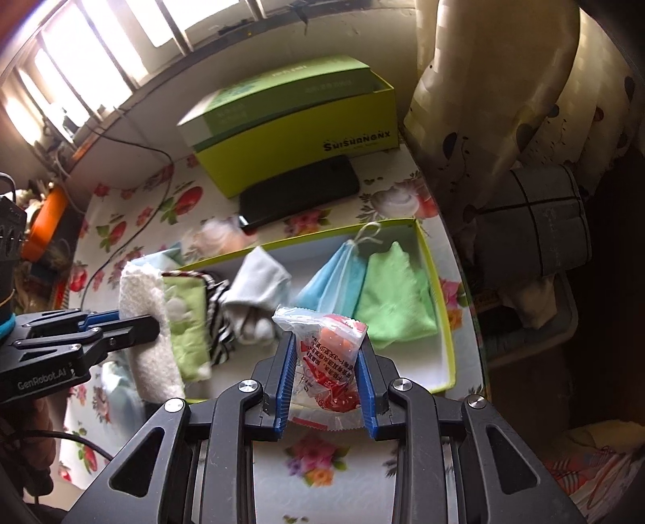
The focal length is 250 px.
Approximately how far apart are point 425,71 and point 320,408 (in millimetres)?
379

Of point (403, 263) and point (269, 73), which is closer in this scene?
point (403, 263)

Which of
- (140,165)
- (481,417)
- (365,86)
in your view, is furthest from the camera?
(140,165)

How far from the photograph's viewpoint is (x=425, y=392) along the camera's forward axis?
0.073m

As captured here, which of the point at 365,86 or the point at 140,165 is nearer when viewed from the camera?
the point at 365,86

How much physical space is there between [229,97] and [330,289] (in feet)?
0.864

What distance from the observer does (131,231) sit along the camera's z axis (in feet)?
1.362

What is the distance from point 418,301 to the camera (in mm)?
191

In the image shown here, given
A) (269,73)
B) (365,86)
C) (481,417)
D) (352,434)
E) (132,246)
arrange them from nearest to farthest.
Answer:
1. (481,417)
2. (352,434)
3. (365,86)
4. (269,73)
5. (132,246)

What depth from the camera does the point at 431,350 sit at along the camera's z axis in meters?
0.191

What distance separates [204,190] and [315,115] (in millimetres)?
241

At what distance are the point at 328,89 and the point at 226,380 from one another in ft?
1.117

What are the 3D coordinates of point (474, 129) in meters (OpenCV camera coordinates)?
(0.211, -0.200, 0.252)

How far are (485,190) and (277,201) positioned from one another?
0.301m

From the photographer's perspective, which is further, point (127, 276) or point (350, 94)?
point (350, 94)

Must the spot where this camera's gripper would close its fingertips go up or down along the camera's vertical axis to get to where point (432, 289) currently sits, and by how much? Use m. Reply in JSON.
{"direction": "up", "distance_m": 0.023}

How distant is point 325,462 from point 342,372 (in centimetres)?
13.9

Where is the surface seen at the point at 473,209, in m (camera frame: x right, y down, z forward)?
(0.233, -0.099, 0.322)

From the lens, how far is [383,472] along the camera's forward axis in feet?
0.517

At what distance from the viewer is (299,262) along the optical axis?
26.2 centimetres

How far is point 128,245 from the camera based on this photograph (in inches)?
15.52

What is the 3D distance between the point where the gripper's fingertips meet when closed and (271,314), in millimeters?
80

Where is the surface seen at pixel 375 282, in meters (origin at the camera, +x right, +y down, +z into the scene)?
(0.049, 0.008, 0.221)

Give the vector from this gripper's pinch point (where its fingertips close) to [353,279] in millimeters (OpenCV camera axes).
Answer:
(26, -32, 87)

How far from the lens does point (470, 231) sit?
0.388m

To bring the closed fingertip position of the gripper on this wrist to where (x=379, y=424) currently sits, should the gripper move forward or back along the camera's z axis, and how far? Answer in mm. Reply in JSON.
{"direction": "back", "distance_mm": 63}

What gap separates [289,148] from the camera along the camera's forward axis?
0.980 feet
